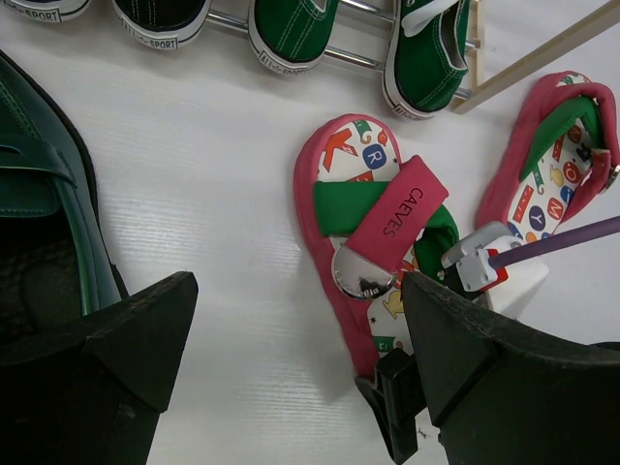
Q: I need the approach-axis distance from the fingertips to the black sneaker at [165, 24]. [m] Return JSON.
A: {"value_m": 0.197}
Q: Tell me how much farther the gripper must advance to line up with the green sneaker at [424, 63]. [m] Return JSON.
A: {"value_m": 0.222}
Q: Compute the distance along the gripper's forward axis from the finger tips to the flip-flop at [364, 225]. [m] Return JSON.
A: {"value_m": 0.112}
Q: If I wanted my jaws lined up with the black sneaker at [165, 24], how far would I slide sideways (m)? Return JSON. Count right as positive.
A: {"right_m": -0.095}
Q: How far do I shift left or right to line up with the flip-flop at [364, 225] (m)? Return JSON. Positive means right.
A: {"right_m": 0.047}
